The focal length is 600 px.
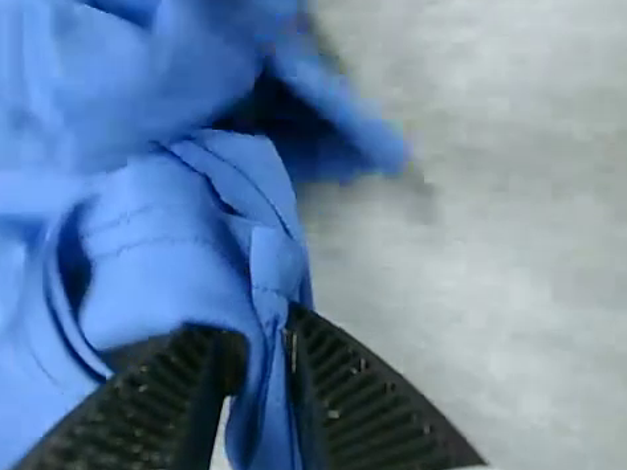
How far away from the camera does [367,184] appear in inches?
9.96

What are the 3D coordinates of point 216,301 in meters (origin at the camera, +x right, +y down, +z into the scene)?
(-0.019, 0.013, 0.121)

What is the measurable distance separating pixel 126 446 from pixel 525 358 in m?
0.201

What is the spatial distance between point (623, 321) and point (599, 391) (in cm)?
2.9

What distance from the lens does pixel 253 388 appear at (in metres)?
0.121

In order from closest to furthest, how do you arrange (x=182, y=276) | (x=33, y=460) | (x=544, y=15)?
(x=33, y=460)
(x=182, y=276)
(x=544, y=15)

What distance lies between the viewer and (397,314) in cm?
25.5

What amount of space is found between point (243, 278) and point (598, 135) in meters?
0.180

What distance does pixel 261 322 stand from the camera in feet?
0.401

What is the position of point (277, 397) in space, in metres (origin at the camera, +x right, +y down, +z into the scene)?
(-0.007, 0.032, 0.121)

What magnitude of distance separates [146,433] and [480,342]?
0.189m

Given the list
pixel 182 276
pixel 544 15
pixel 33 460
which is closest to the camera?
pixel 33 460

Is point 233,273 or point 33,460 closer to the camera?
point 33,460

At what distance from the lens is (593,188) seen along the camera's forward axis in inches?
9.67

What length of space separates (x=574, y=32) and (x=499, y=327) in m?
0.122

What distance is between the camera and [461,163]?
0.818 feet

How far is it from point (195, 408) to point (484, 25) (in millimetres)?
207

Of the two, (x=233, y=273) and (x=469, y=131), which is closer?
(x=233, y=273)

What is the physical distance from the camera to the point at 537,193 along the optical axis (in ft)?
0.812

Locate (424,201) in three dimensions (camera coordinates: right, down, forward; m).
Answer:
(0.046, -0.014, 0.251)

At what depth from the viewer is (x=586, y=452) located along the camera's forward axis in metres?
0.251

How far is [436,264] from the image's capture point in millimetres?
252

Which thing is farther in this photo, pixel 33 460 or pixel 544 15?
pixel 544 15
